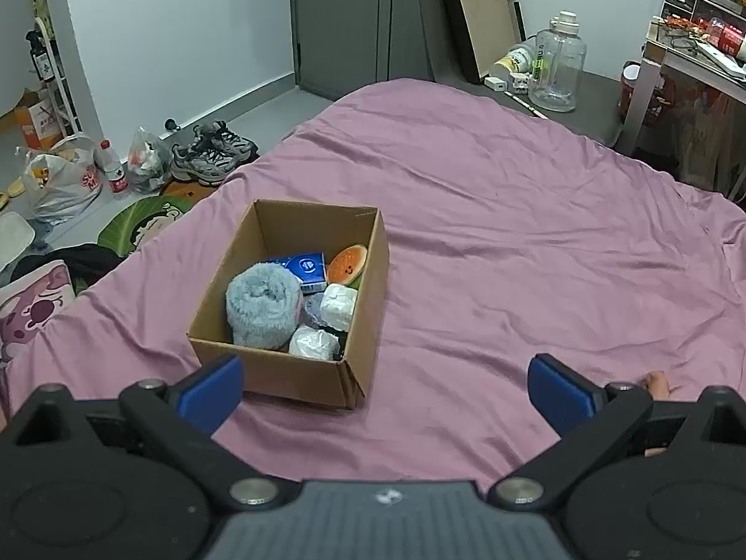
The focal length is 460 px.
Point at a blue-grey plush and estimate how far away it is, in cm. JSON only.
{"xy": [264, 296], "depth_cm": 44.3}
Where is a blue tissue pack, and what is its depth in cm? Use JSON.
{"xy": [312, 263], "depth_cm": 52.7}
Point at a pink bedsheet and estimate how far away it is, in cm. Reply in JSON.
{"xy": [529, 241], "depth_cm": 58.2}
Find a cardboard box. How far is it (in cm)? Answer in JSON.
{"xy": [271, 230], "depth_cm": 53.3}
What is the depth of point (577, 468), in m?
0.064
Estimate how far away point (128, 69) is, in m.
1.223
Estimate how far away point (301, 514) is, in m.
0.054
